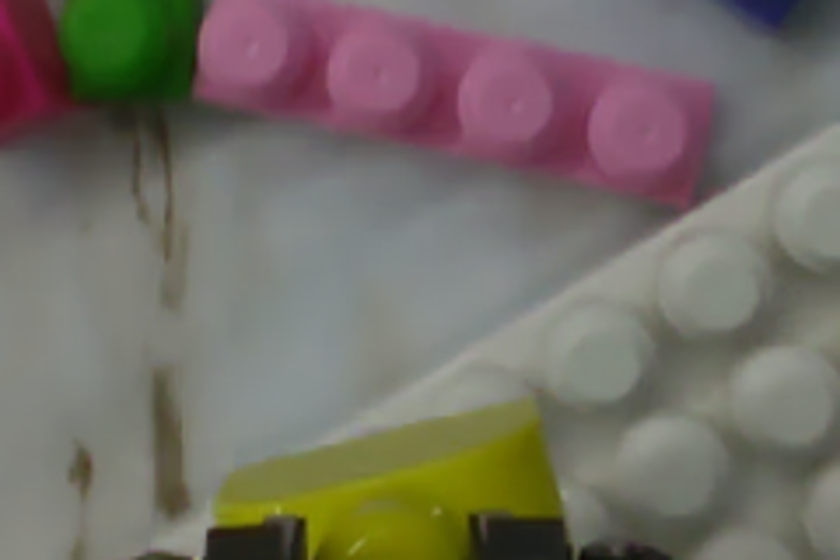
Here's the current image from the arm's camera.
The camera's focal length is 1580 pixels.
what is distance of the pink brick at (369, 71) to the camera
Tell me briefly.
The z-distance from the camera to the pink brick at (369, 71) is 0.369 meters.
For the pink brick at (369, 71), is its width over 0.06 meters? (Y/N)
N
